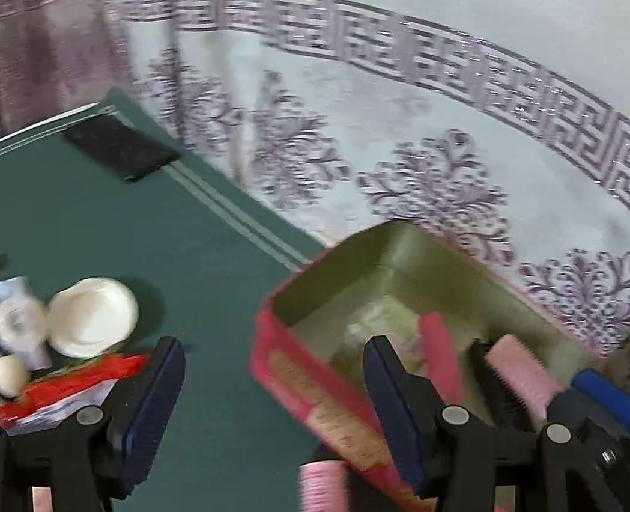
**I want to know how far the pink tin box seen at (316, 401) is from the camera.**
0.196 m.

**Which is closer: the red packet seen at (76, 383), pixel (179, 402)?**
The red packet seen at (76, 383).

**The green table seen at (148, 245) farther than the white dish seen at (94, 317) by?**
0.082 m.

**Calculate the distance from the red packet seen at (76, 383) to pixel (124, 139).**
0.331 m.

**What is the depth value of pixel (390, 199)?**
0.309 m.

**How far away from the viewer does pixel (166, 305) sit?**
0.266 m.

